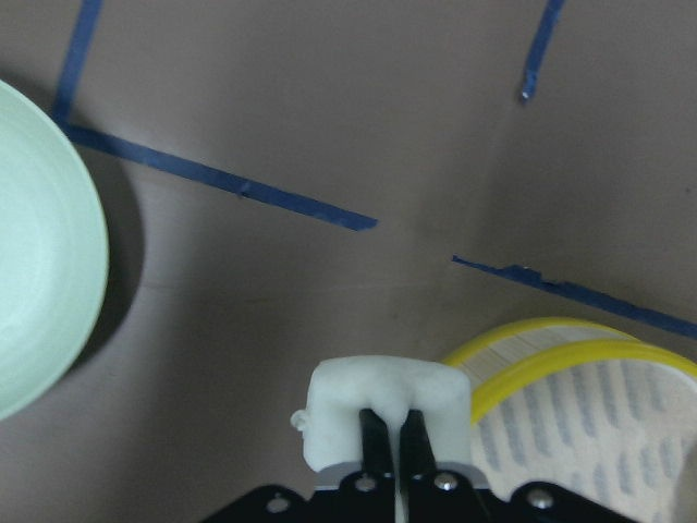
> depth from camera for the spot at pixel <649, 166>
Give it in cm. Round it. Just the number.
32
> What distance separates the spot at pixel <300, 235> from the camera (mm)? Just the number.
295
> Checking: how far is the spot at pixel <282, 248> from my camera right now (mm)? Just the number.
295
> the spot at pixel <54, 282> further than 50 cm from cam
No.
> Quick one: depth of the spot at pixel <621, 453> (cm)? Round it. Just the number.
27
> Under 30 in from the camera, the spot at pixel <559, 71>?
Yes.
